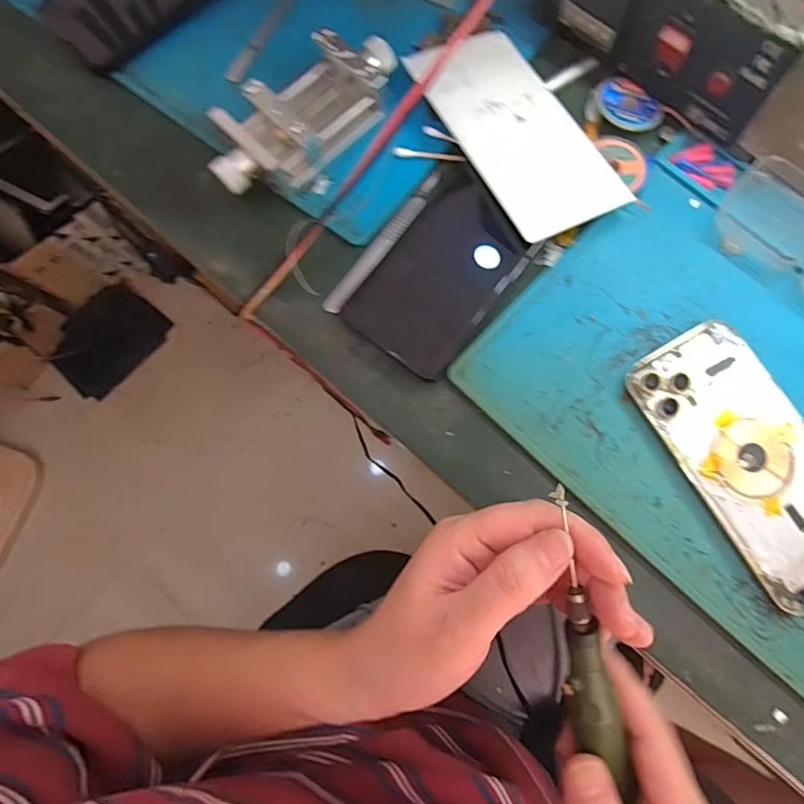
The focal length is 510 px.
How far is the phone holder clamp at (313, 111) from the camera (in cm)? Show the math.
Edge pixels: (219, 179), (391, 46)
Real size ~ 14.0 cm
Apparent size = sqrt((391 - 219)**2 + (179 - 46)**2) = 217 px
Depth = focal length * real size / apparent size = 510 * 14.0 / 217 = 32.9 cm
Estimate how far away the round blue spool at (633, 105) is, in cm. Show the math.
Edge pixels: (598, 84), (654, 129)
Real size ~ 4.9 cm
Apparent size = sqrt((654 - 598)**2 + (129 - 84)**2) = 72 px
Depth = focal length * real size / apparent size = 510 * 4.9 / 72 = 34.7 cm
